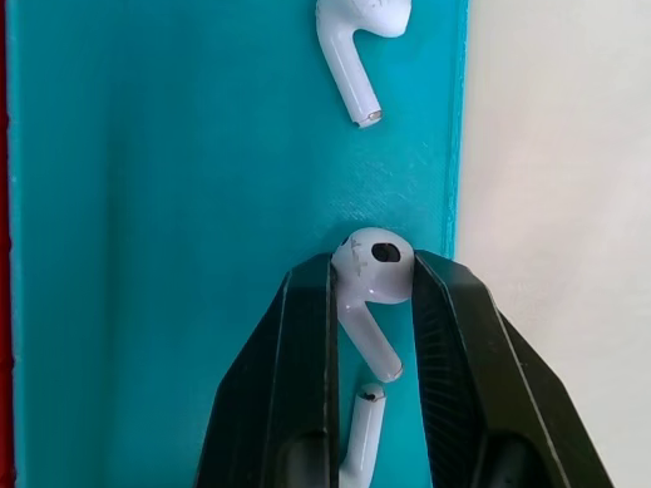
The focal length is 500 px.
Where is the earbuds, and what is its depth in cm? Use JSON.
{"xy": [370, 274], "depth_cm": 9.4}
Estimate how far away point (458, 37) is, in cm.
11.2
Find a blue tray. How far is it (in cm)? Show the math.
Position in the image: (172, 172)
Endpoints: (13, 222), (454, 222)
Apparent size = 454 − 13 = 441 px
Physical size ≈ 8.8 cm
Distance = focal length × physical size / apparent size = 500 × 8.8 / 441 = 10.0 cm
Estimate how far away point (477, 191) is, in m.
0.122
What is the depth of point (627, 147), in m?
0.128
